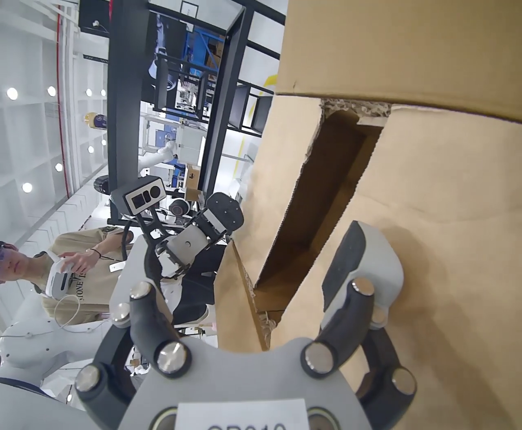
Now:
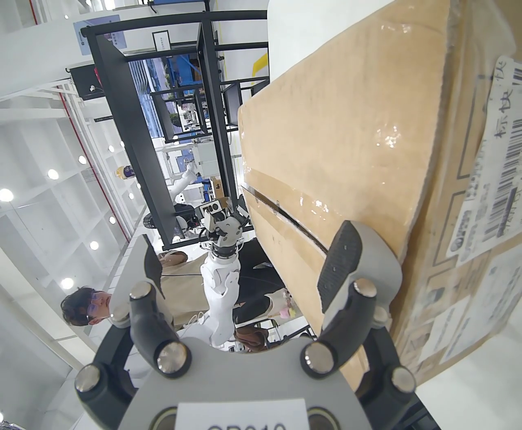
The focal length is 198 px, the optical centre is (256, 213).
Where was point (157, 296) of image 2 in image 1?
on the gripper
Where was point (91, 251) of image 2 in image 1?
[21, 192]
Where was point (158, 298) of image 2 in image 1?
on the gripper
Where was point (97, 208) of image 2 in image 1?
[46, 148]
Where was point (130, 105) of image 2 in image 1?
[132, 54]
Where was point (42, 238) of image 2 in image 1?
out of view
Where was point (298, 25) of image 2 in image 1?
hidden
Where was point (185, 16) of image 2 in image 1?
out of view
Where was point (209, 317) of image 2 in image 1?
hidden
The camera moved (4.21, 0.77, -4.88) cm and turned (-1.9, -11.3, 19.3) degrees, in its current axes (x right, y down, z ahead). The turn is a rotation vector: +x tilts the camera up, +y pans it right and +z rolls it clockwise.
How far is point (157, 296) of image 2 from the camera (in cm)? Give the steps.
Same point in image 1: it moves with the camera, so can't triangulate
Estimated depth: about 7.9 cm
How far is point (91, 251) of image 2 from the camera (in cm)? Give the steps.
Same point in image 1: (21, 192)
Lens distortion: too large to triangulate
Estimated depth: about 394.3 cm
